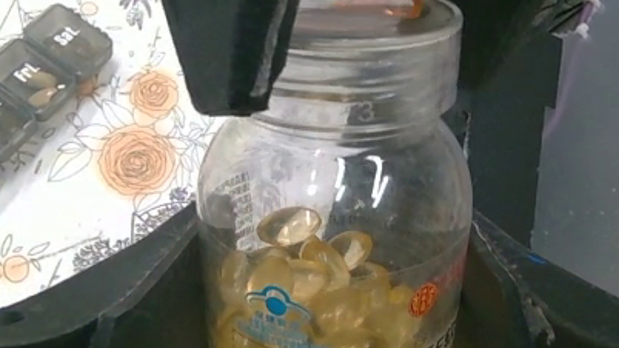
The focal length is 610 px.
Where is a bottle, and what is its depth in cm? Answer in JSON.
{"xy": [336, 191], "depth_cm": 9.3}
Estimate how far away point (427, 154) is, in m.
0.097
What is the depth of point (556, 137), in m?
0.419
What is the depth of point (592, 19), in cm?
47.6
